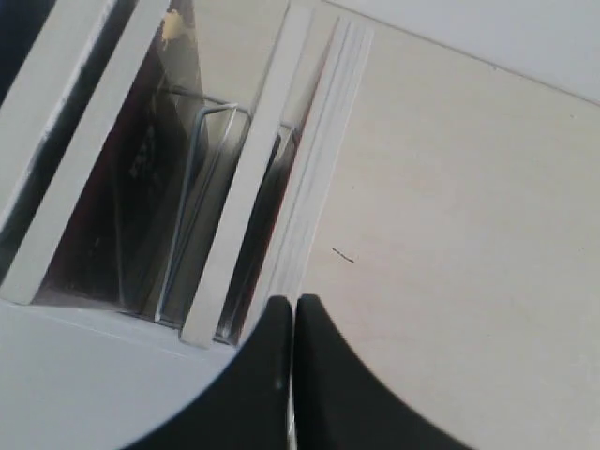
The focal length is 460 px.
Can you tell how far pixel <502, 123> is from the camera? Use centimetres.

46.2cm

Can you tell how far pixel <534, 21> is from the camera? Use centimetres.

40.8cm

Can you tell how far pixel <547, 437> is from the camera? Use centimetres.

39.8cm

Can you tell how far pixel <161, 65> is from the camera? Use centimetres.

20.0cm

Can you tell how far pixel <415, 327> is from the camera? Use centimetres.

39.7cm

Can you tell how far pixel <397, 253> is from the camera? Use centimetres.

41.0cm

